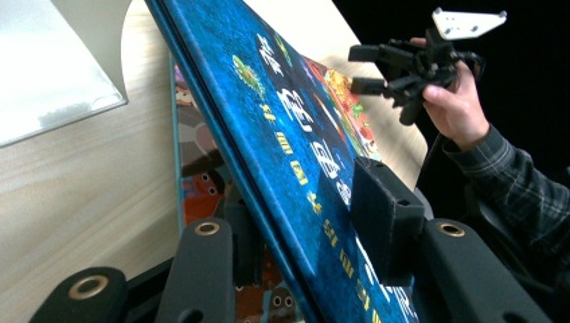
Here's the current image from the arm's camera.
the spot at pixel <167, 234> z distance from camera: 19.7 cm.
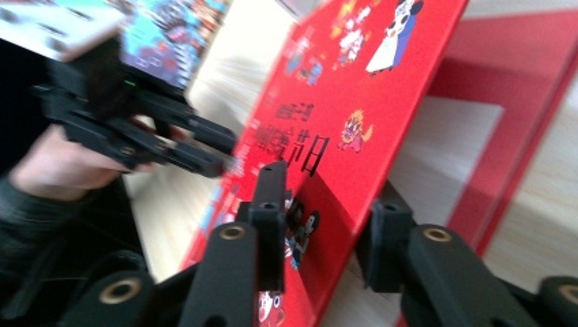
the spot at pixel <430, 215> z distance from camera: 12.6 cm.
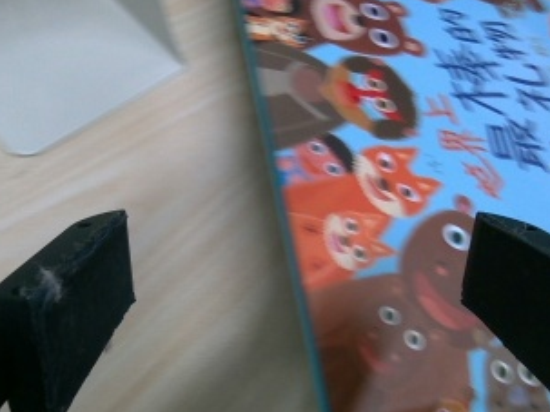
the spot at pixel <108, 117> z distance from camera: 16.6 cm.
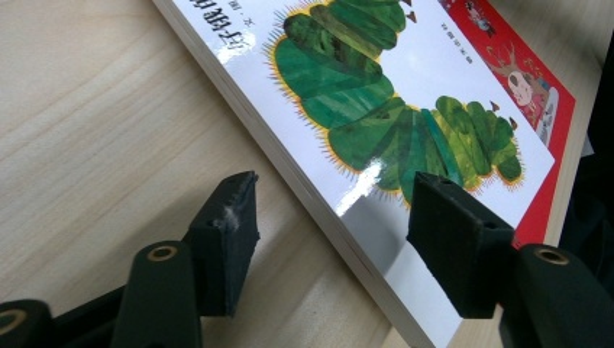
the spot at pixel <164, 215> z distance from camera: 10.9 cm.
